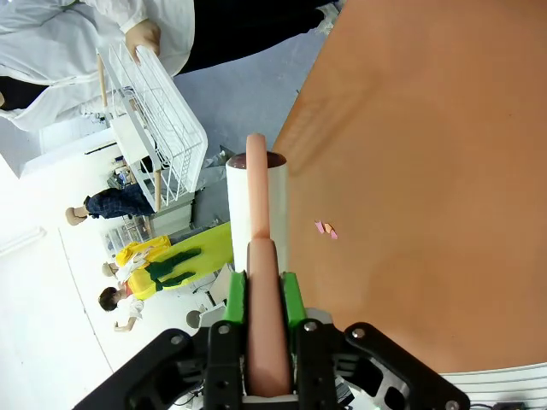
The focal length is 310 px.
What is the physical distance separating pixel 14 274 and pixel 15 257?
0.27 metres

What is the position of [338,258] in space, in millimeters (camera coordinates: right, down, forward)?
(139, 102, 661)

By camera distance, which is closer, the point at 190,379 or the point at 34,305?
the point at 190,379

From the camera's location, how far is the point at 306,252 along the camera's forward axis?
78.1 centimetres

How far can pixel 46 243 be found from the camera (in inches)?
148.90

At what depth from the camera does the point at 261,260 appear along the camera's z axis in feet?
0.53

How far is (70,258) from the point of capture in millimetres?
3841

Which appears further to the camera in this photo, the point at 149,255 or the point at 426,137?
the point at 149,255

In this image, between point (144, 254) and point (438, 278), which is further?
point (144, 254)

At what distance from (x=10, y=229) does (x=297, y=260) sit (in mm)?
4761

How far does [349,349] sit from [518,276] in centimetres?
34.0

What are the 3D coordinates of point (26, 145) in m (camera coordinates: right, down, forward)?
(-3.475, -0.927, 3.278)

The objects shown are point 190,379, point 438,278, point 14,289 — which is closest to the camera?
point 190,379

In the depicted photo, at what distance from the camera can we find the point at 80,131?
12.578 ft

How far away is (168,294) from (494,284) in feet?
14.49

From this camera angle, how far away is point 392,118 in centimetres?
40.3

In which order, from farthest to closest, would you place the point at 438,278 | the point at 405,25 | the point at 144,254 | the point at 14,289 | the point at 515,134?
the point at 14,289 > the point at 144,254 > the point at 438,278 > the point at 405,25 > the point at 515,134

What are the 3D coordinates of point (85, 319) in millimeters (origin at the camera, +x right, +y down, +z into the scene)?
(-2631, 1495, 3561)

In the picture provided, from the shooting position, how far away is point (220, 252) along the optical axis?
2863 millimetres

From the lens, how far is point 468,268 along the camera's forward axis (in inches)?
14.49

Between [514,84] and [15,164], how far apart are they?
4664mm

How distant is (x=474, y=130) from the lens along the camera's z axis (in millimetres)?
300

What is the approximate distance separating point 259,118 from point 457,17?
2073 millimetres
